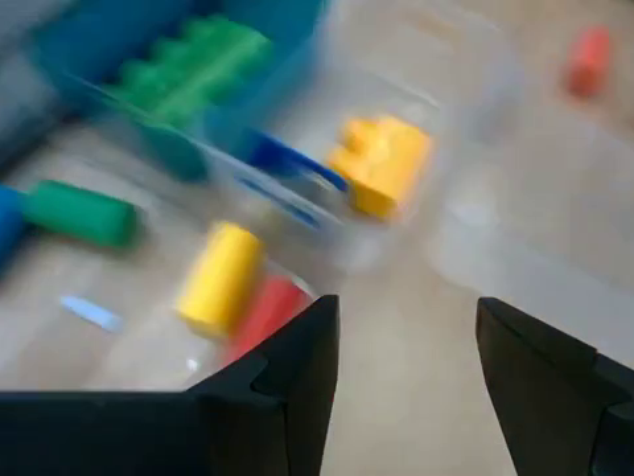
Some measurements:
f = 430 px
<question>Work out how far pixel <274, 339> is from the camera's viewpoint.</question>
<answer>8.0 cm</answer>
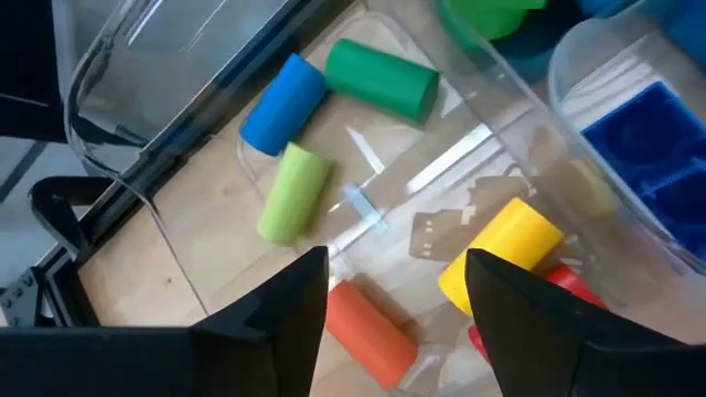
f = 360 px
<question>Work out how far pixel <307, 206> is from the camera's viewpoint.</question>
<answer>23.1 cm</answer>
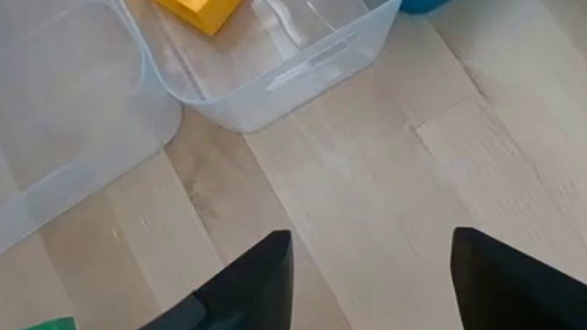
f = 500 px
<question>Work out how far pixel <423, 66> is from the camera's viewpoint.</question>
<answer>31.3 cm</answer>
